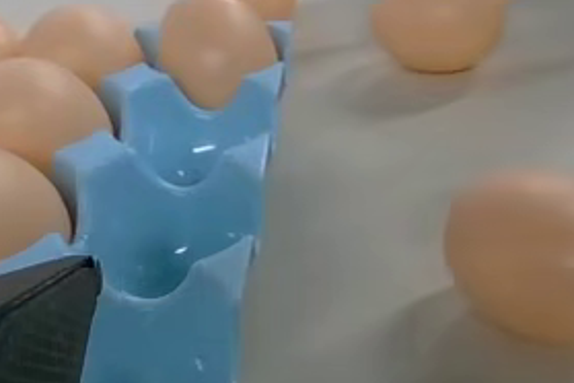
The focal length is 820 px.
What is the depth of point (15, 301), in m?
0.078
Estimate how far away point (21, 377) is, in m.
0.076
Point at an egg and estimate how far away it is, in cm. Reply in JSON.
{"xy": [546, 256], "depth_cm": 16.1}
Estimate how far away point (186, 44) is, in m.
0.242
